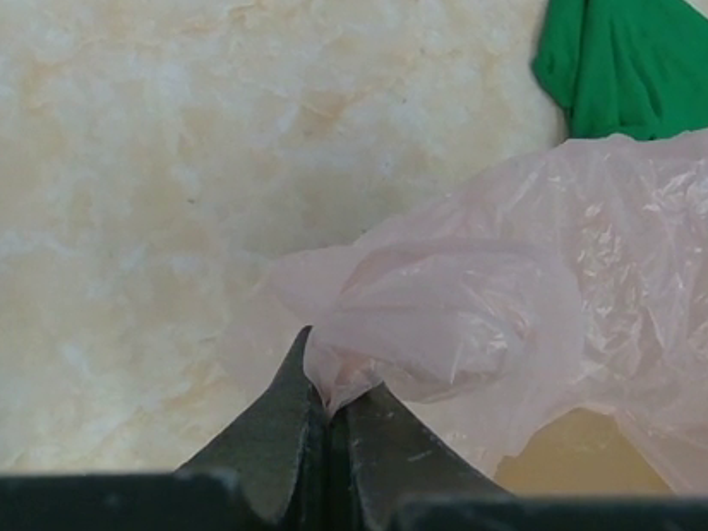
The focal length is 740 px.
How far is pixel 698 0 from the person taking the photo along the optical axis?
733 millimetres

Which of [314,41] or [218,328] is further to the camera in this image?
[314,41]

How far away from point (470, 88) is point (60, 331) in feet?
1.194

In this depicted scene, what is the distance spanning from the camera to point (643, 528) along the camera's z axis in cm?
3.5

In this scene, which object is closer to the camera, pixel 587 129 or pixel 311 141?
pixel 311 141

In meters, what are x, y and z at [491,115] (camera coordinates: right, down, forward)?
(0.112, -0.123, 0.607)

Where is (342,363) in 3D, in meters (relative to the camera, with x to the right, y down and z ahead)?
(-0.002, 0.016, 0.124)

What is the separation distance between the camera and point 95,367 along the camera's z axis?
454mm

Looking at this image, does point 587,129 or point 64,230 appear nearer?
point 64,230

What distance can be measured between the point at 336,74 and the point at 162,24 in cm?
13.2

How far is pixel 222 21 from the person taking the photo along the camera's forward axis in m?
0.516

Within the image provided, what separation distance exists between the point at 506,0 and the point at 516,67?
2.35 inches

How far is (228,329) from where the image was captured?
492mm

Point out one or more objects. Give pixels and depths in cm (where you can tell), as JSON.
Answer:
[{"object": "green cloth", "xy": [655, 57], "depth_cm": 67.6}, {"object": "film", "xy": [348, 365]}]

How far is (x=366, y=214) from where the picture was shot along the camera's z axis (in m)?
0.547

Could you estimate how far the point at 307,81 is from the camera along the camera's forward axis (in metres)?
0.539

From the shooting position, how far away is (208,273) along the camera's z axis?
49.1 cm

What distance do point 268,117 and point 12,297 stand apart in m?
0.208
